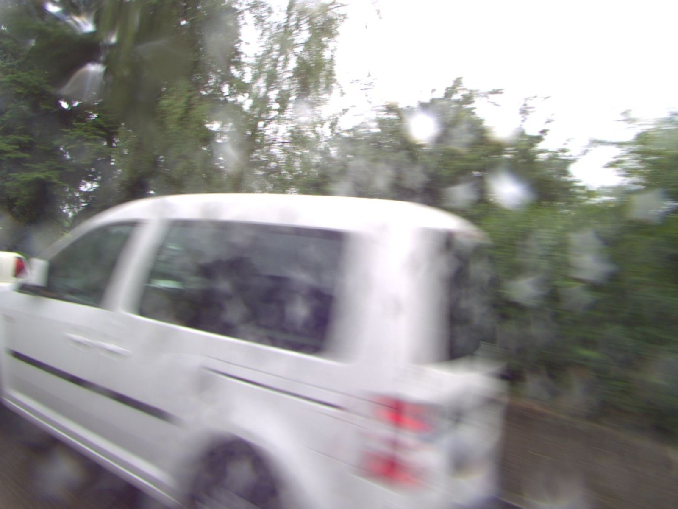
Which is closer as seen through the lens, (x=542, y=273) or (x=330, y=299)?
(x=330, y=299)

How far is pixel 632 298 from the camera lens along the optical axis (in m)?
4.50

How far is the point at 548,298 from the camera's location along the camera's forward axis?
4936mm

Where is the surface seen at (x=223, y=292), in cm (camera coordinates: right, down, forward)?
(-58, 18, 208)

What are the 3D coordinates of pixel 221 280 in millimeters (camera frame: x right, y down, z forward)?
(-594, 128, 2108)

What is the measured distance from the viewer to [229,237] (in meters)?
2.14

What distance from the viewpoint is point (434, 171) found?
573 centimetres

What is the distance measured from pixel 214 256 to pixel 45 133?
571 inches

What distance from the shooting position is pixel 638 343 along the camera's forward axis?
4392mm

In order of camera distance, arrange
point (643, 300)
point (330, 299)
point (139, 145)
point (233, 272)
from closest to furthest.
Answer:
point (330, 299) < point (233, 272) < point (643, 300) < point (139, 145)

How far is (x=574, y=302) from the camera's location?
15.9ft

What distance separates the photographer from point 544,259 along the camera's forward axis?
17.3 ft

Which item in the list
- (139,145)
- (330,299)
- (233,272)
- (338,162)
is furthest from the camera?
(139,145)

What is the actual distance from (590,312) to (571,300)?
276mm

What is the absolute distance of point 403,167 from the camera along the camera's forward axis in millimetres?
6079

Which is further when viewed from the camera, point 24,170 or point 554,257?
point 24,170

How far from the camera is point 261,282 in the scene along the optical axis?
2.05 meters

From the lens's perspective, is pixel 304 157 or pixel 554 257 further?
pixel 304 157

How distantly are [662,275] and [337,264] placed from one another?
14.8 ft

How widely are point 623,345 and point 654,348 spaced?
263 millimetres

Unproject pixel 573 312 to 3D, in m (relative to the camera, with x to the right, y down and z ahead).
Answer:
(2.72, 0.65, 4.81)

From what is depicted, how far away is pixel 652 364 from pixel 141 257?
15.8 ft

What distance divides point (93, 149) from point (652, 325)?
37.8 feet
